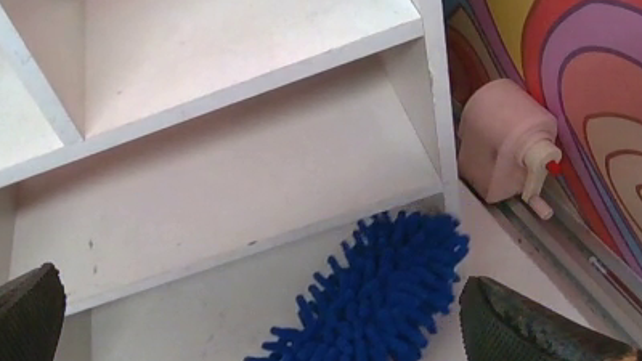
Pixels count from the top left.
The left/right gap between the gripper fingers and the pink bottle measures 186 millimeters right.
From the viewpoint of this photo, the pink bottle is 487 millimeters away.
